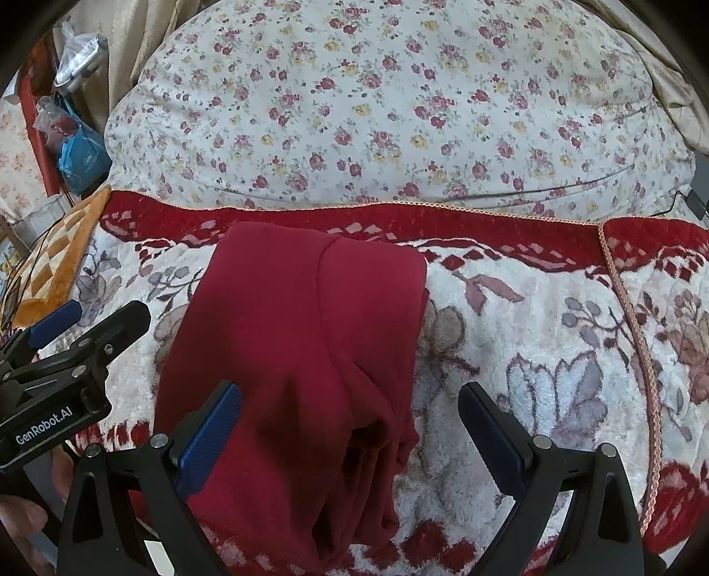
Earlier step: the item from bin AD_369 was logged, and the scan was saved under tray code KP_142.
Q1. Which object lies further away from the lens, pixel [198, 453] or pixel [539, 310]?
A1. pixel [539, 310]

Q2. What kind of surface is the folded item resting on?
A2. A plush, floral-patterned blanket

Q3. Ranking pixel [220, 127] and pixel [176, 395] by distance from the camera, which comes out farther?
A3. pixel [220, 127]

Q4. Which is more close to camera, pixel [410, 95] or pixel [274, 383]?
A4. pixel [274, 383]

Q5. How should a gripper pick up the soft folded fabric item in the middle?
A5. Pinch a loose fold gently and lift slowly so that the fabric doesn't slip or snag.

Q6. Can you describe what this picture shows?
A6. A folded dark red cloth item lies on a patterned plush blanket between gripper fingers, with a floral-print fabric behind it and some plastic bags at the upper left.

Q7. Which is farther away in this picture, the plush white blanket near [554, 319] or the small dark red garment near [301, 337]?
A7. plush white blanket

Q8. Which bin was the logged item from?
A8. Bin AD_369

